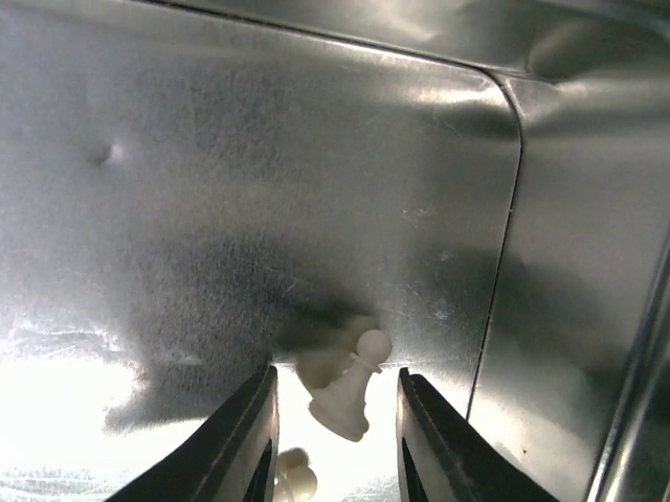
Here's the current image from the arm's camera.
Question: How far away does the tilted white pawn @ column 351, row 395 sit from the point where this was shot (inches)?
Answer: It's roughly 4.0 in from the lens.

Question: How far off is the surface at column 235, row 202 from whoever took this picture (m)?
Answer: Roughly 0.085 m from the viewpoint.

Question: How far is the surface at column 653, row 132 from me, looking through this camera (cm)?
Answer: Around 6.8 cm.

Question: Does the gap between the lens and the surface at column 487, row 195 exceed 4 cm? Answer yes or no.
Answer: yes

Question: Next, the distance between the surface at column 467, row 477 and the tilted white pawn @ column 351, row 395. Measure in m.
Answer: Roughly 0.052 m in a straight line.

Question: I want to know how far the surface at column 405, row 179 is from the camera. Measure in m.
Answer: About 0.097 m.

